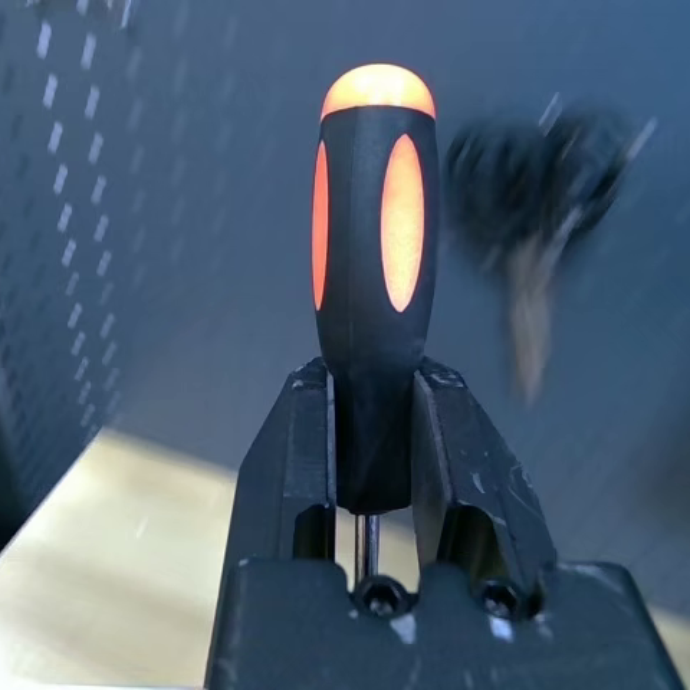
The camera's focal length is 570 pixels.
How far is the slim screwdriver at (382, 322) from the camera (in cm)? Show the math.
True size ~ 2.2 cm
Edges: (318, 322), (427, 322)
Size in the image = 427 - 318 = 109 px
Distance = focal length * true size / size in the image = 570 * 2.2 / 109 = 11.5 cm
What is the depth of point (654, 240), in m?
0.261
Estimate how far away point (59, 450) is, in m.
0.460
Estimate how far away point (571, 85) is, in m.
0.235
